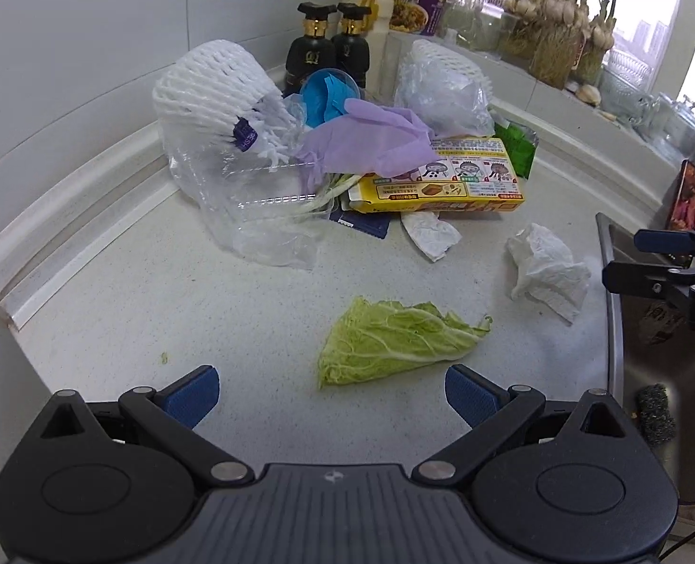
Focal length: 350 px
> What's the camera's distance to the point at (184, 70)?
I'd say 18.8 cm.
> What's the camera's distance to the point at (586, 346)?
I'd say 23.8 cm.
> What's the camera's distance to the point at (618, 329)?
I'd say 25.0 cm.
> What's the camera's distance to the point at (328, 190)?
I'd say 25.9 cm.
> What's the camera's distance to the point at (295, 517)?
I'd say 4.6 cm.
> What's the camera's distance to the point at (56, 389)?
I'd say 15.4 cm.
